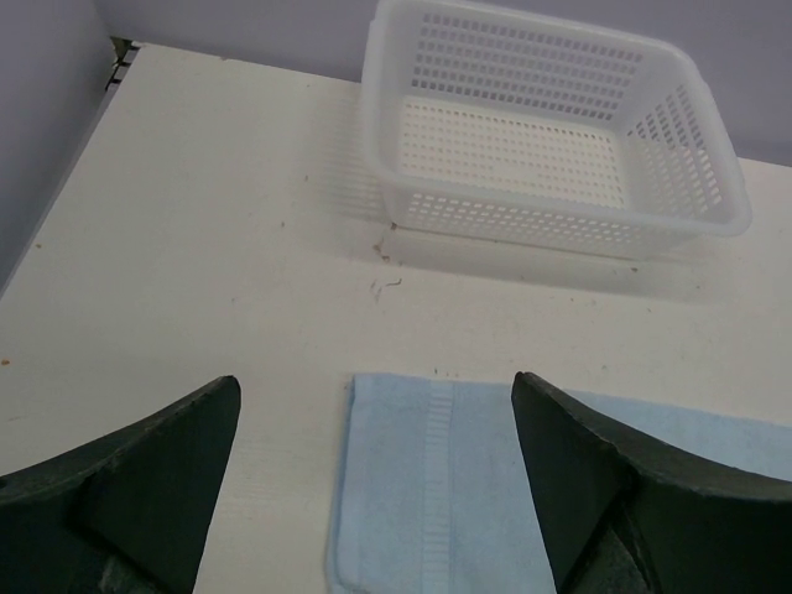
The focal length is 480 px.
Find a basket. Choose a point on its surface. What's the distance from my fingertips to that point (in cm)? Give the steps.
Where the fingertips would meet: at (377, 380), depth ≈ 14.8 cm
Basket: at (517, 126), depth ≈ 57.1 cm
Ahead = object depth − fingertip depth = 57.1 − 14.8 = 42.3 cm
Right of the fingertips ≈ 14.3 cm
Down from the fingertips ≈ -23.1 cm
Straight-line distance = √(ahead² + right² + down²) = √(42.3² + 14.3² + (-23.1)²) = 50.3 cm
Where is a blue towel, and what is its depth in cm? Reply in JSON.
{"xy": [436, 516], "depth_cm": 35.2}
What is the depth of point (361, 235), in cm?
46.5
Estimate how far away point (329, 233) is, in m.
0.46
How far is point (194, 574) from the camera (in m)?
0.11
